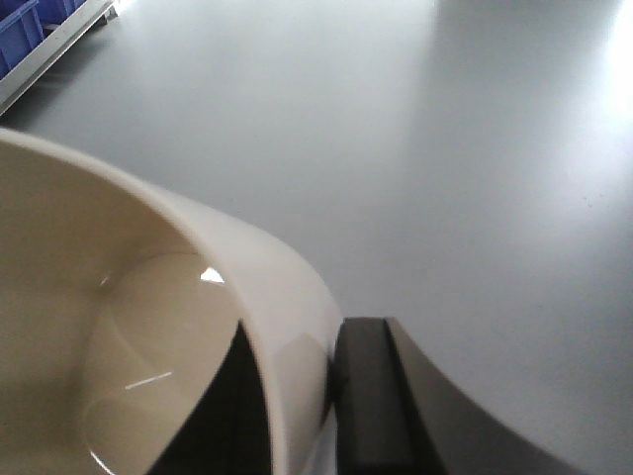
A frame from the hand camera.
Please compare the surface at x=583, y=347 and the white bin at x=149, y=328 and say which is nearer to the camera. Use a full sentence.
Out of the surface at x=583, y=347 and the white bin at x=149, y=328, closest to the camera is the white bin at x=149, y=328.
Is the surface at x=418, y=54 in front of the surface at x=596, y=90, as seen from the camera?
No.
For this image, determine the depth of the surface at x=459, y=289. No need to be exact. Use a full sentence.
From where the picture was taken, the surface at x=459, y=289 is about 1.2 m away.
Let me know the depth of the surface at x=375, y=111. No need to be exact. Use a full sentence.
The depth of the surface at x=375, y=111 is 1.7 m.
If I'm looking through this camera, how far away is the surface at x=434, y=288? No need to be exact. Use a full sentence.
From the lens, the surface at x=434, y=288 is about 1.3 m away.
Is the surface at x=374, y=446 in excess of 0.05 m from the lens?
Yes.
